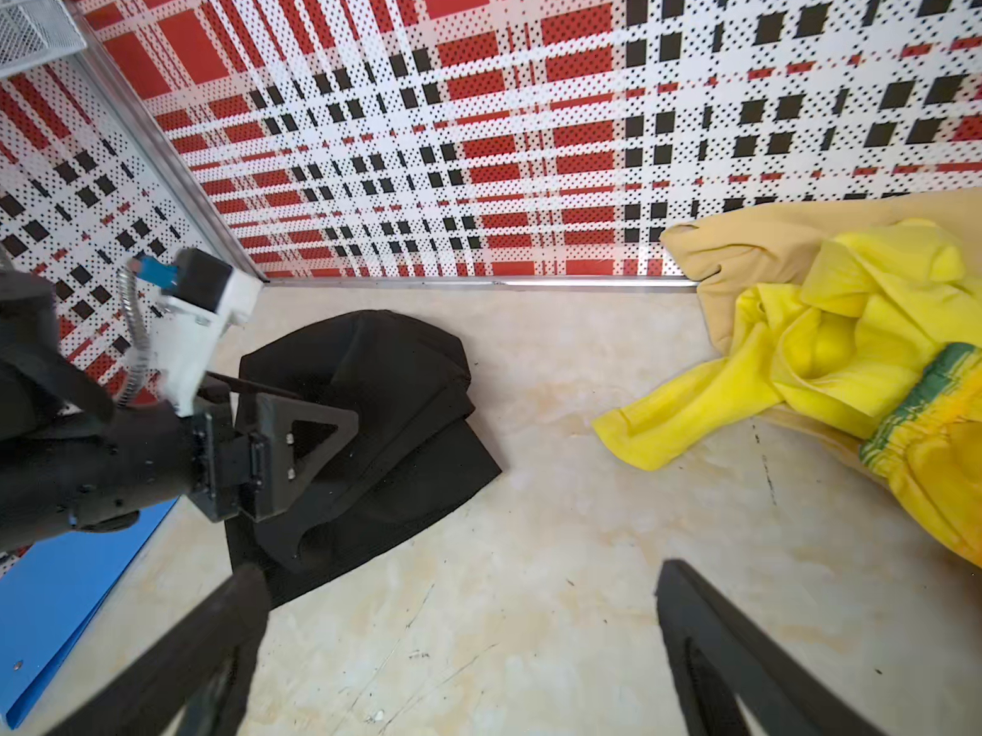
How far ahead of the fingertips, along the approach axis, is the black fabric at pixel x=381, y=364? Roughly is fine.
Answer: ~11 inches.
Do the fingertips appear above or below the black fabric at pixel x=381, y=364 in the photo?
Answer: Below.
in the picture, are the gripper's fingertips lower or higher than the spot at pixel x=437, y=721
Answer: Higher.
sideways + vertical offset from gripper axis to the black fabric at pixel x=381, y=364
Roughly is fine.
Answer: Left by 3 inches / down by 4 inches.
